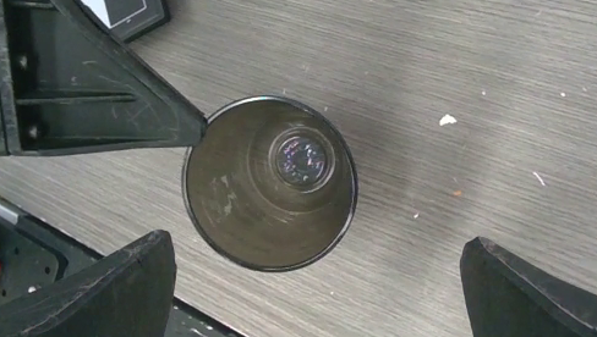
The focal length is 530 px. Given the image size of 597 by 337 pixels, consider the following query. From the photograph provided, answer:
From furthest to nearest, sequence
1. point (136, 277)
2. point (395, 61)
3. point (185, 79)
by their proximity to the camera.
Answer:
1. point (185, 79)
2. point (395, 61)
3. point (136, 277)

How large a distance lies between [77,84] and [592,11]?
277mm

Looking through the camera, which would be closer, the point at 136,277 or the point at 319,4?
the point at 136,277

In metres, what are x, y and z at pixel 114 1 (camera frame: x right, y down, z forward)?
(-0.142, -0.129, 0.422)

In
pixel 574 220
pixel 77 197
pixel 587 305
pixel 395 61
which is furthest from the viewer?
pixel 77 197

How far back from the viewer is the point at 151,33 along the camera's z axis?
1.413 feet

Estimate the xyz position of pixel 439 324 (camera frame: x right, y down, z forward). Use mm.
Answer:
(89, 97, 323)

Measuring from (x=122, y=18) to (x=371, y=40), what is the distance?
0.196 metres

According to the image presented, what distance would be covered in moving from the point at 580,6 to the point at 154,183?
32.0 cm

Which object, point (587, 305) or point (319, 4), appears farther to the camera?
point (319, 4)

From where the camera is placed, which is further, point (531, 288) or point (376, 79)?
point (376, 79)

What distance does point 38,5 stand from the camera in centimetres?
21.8

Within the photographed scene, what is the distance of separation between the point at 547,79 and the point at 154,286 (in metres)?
0.263

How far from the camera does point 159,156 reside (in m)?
0.421

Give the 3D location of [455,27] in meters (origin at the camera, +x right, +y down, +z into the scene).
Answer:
(0.099, -0.089, 0.330)

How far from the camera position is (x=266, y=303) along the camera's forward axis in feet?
1.229

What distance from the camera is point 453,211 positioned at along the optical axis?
0.323 meters

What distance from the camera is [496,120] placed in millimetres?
316

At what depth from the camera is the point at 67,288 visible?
0.103 meters

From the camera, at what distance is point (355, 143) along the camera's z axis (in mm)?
353

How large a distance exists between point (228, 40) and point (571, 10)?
233mm

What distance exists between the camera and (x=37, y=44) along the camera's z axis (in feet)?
0.739

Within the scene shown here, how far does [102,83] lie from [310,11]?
0.180 meters
